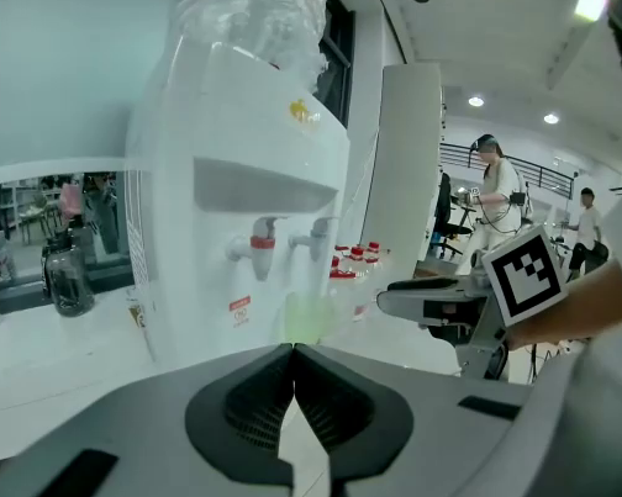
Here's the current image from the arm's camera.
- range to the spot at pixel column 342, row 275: 65 cm
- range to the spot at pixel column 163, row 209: 10 cm
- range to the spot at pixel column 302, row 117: 18 cm
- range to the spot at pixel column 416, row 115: 105 cm
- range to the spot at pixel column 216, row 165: 13 cm
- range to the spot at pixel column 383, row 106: 116 cm
